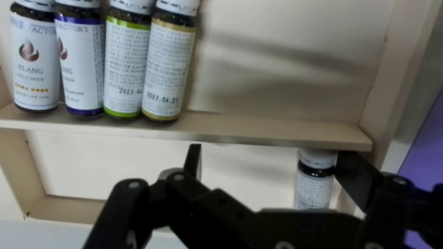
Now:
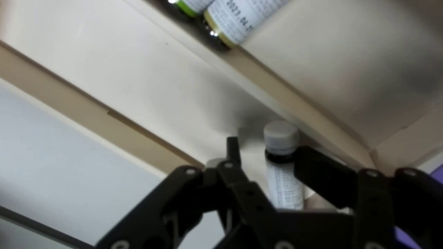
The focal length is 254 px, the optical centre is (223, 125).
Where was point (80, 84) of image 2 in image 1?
[78, 195]
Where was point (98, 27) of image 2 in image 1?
[75, 155]
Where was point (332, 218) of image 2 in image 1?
on the gripper
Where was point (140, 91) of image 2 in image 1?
hidden
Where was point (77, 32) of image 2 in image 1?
[63, 163]
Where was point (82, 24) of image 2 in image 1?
[64, 157]
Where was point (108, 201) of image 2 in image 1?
out of view
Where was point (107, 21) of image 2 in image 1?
[79, 150]
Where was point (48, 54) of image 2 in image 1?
[51, 182]
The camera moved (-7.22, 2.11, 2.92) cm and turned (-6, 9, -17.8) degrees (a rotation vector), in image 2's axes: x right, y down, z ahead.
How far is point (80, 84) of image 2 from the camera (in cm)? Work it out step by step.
Same point in image 1: (78, 195)
Lens distortion: small
With the camera's turn undone = (78, 195) rotated by (6, -9, 17.8) degrees = (10, 115)
Parallax in x = 10 - 80 = -70 px
Pixels from centre = 10 - 223 = -213 px
Depth = (focal length * move right - pixels from centre * move ahead) / parallax = (254 * (-7.22) - (-213) * 2.92) / (-70) = (-1833.88 - (-621.96)) / (-70) = -1211.92 / (-70) = 17.3 cm
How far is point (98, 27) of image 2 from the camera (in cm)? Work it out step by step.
Same point in image 1: (75, 155)
Lens distortion: small
With the camera's turn undone = (75, 155) rotated by (6, -9, 17.8) degrees = (18, 72)
Parallax in x = 18 - 98 = -80 px
Pixels from centre = 18 - 223 = -205 px
Depth = (focal length * move right - pixels from centre * move ahead) / parallax = (254 * (-7.22) - (-205) * 2.92) / (-80) = (-1833.88 - (-598.6)) / (-80) = -1235.28 / (-80) = 15.4 cm
